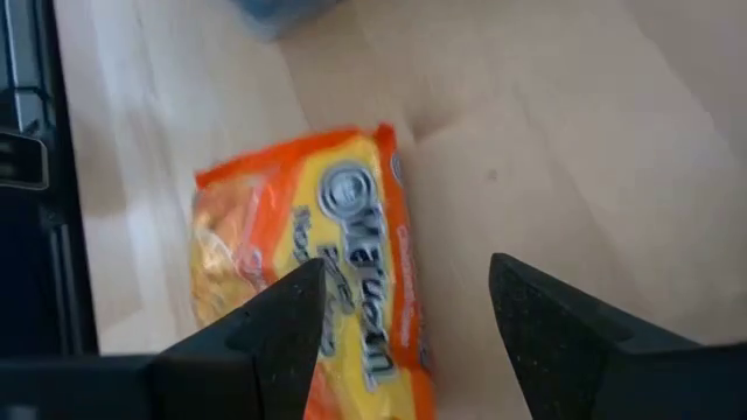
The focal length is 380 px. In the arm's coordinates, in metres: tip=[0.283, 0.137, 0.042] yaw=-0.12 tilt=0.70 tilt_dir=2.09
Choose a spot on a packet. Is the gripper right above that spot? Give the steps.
Packet: pixel (356, 263)
Spot straight below the gripper: (453, 276)
Offset right in the picture ~ -0.029 m
Offset up in the picture ~ 0.005 m
Picture right, in the arm's axes = (cos(yaw), sin(yaw)) = (cos(-0.12), sin(-0.12)) = (0.993, -0.120)
Picture up, in the arm's axes = (-sin(yaw), cos(yaw)) = (0.120, 0.993)
Move = offset right * picture right + offset up * picture up = -0.029 * (0.993, -0.120) + 0.005 * (0.120, 0.993) = (-0.028, 0.008) m
Goal = tip + move = (0.283, 0.137) + (-0.028, 0.008) = (0.255, 0.145) m
Length of the move = sqrt((-0.028)**2 + 0.008**2) = 0.029 m
Lined up (within 0.02 m)? 0.029 >= 0.02, so no
